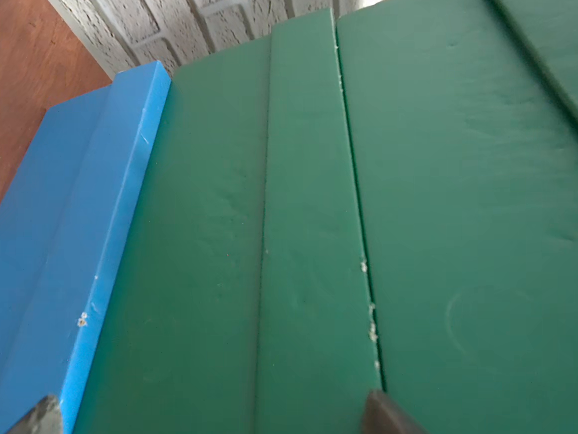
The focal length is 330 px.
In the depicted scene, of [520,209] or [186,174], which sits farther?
[186,174]

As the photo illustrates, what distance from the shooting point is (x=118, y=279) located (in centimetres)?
15.4

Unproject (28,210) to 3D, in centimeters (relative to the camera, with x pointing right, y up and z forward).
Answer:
(-17.2, 0.4, 19.1)

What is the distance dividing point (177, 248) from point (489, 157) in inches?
5.16

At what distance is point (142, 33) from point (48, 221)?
0.852 ft

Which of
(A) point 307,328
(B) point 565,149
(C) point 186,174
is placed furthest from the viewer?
(C) point 186,174

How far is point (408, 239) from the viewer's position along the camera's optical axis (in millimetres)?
130

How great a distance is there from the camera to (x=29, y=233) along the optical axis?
17.9 cm

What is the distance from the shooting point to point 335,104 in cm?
17.3

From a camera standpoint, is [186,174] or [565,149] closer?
[565,149]

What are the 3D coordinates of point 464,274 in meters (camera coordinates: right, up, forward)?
(0.053, -0.017, 0.121)

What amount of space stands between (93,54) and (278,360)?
15.10 inches

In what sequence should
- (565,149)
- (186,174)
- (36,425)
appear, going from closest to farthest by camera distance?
(36,425), (565,149), (186,174)

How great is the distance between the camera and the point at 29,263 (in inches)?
6.55

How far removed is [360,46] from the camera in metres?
0.199

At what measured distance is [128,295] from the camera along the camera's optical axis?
0.481ft

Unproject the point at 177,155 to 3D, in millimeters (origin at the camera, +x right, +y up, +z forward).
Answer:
(-66, 34, 188)

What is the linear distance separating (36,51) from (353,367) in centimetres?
33.0

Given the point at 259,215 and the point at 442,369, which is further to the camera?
the point at 259,215

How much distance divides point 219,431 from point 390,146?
124mm

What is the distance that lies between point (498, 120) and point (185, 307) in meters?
0.144

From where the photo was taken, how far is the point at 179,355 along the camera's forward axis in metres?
0.126

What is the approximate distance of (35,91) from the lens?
0.803ft
